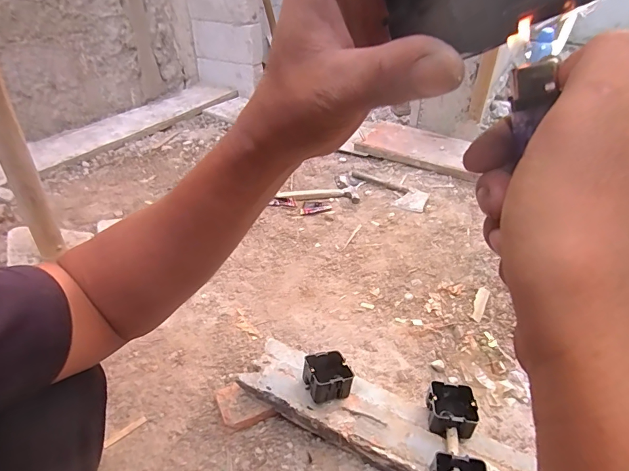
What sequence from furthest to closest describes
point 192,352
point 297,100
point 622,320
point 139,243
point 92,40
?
point 92,40, point 192,352, point 139,243, point 297,100, point 622,320

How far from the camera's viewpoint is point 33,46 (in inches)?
61.13

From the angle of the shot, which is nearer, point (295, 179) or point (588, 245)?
point (588, 245)

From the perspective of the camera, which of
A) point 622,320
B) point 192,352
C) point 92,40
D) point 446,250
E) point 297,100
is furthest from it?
point 92,40

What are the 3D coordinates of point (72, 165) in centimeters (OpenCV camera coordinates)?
(-97.6, -28.2, 154.5)

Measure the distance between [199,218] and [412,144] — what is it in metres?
1.541

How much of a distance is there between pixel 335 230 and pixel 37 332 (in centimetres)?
101.0

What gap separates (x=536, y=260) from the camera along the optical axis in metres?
0.105

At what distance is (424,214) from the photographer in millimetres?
1304

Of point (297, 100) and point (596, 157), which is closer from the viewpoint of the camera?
point (596, 157)

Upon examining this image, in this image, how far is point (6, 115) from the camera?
733 mm

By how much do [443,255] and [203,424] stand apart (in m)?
0.780

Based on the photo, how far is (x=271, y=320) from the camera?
2.966 ft

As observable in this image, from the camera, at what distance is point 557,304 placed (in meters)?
0.100

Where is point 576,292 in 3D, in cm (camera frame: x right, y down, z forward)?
(6.7, 1.4, 9.7)

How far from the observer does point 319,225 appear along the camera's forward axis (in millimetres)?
1238

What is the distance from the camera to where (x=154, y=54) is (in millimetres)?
2039

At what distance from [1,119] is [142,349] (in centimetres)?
53.3

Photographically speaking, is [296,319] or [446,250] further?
[446,250]

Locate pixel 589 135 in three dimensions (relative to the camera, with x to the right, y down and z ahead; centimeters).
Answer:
(7.5, -2.7, 10.4)

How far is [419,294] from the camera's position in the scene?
98.3cm

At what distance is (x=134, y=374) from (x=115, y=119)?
59.32 inches

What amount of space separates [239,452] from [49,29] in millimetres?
1810
